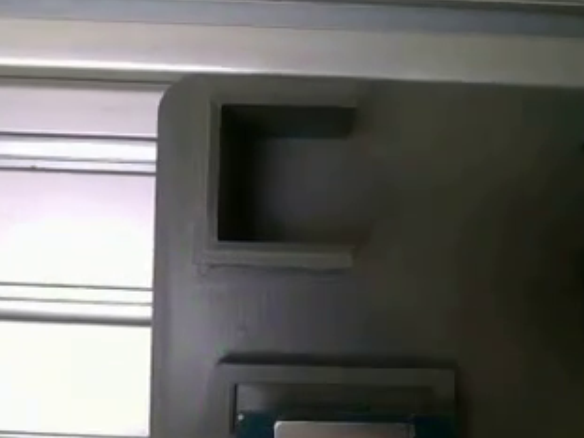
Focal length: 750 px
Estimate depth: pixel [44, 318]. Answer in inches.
about 7.7 in
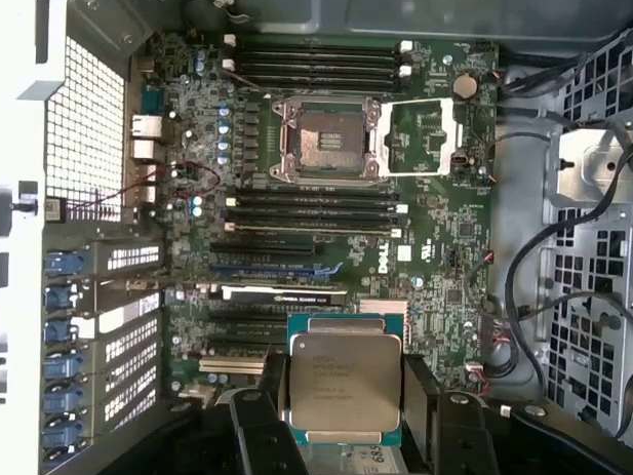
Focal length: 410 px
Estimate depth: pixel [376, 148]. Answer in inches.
about 13.7 in
